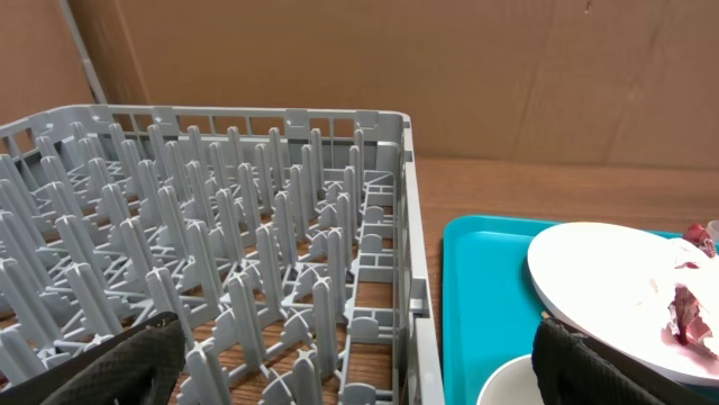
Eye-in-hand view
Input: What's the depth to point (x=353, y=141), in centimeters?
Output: Roughly 49.1 cm.
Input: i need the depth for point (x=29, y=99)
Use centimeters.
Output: Roughly 52.7 cm.
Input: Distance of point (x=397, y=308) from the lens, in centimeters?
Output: Roughly 29.3 cm.
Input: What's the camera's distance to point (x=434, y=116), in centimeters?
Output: Roughly 57.1 cm.
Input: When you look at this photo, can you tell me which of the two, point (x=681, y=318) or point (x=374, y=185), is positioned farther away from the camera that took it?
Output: Point (x=374, y=185).
